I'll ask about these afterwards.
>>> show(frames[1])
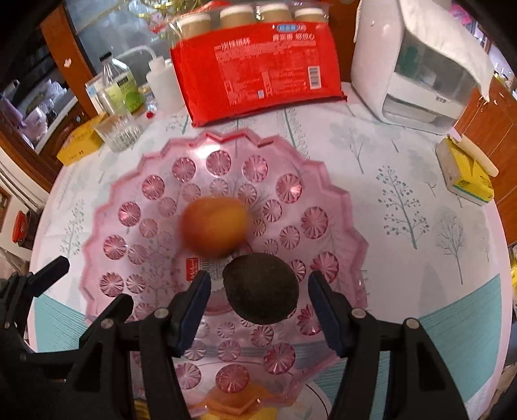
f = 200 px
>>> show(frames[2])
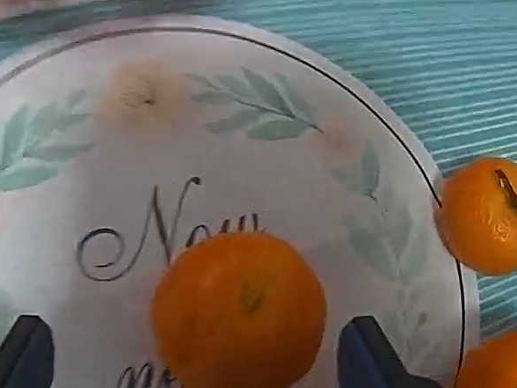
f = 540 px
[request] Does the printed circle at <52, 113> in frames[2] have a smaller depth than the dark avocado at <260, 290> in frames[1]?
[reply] No.
